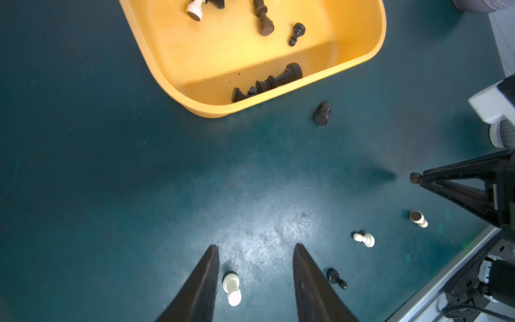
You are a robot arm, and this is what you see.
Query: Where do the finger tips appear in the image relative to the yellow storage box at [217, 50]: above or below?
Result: below
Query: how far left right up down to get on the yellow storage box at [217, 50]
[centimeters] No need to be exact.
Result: left by 4 centimetres; up by 10 centimetres
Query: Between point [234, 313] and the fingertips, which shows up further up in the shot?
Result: the fingertips
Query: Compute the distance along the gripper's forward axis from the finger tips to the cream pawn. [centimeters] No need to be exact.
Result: about 4 centimetres
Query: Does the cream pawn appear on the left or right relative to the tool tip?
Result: left
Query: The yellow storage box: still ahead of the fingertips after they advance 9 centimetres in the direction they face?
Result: yes
